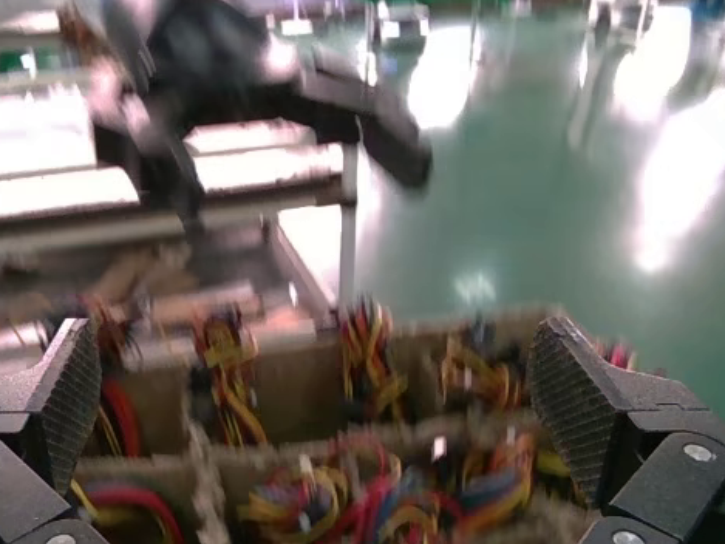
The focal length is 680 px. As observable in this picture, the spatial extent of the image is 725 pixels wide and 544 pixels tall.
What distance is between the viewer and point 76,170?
3.576 feet

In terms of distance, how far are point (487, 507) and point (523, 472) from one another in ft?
0.10

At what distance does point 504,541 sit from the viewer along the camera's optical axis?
396 millimetres

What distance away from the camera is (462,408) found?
47.9 centimetres

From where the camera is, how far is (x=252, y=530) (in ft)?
1.28

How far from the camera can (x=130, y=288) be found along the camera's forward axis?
5.012 feet

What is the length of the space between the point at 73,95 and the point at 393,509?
138.5 centimetres

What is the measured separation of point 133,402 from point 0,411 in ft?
1.26

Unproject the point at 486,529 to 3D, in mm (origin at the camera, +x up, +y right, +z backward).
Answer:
(-150, 70, -398)

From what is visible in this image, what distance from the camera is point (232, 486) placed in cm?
41.4

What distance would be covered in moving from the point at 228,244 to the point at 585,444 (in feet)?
5.41

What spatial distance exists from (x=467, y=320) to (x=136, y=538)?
0.927 feet

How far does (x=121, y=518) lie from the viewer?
0.39 m

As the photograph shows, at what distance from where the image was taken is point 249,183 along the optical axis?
108.9cm

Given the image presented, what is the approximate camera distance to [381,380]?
489mm

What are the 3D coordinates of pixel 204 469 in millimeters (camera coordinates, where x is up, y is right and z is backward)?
(-123, -98, -405)

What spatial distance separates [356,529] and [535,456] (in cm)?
12.5

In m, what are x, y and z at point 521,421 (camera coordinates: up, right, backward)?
(-0.101, 0.104, -0.467)
